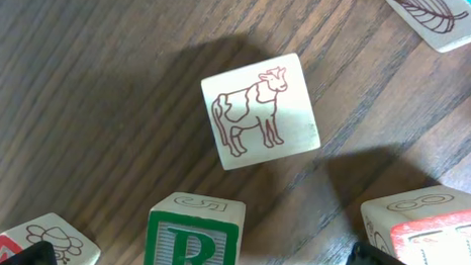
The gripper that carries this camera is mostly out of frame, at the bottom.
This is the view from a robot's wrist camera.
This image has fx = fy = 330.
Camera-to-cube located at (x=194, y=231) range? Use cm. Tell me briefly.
The depth of the cube located at (x=194, y=231) is 10.4 cm.
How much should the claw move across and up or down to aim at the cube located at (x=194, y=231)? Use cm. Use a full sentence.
Getting the TCP in line with the cube located at (x=194, y=231) takes 0.0 cm to the left and 0.2 cm up.
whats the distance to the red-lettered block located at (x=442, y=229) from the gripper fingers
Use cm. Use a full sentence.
The separation between the fingertips and the red-lettered block located at (x=442, y=229) measures 7.0 cm.
